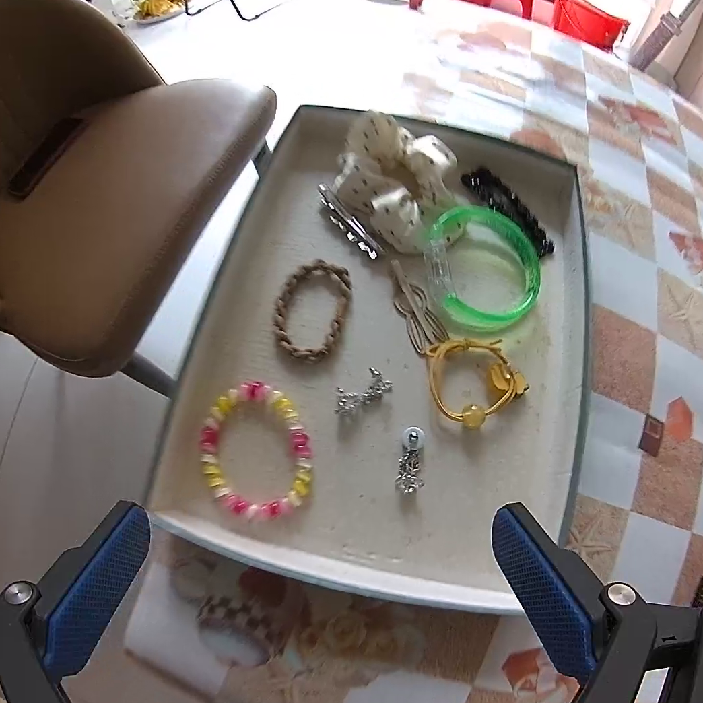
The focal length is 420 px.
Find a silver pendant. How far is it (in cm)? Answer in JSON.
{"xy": [407, 483], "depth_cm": 21.5}
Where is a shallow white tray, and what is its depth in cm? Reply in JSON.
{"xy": [362, 538], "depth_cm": 21.0}
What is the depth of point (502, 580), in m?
0.198
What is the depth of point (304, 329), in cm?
24.0
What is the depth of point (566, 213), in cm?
24.1
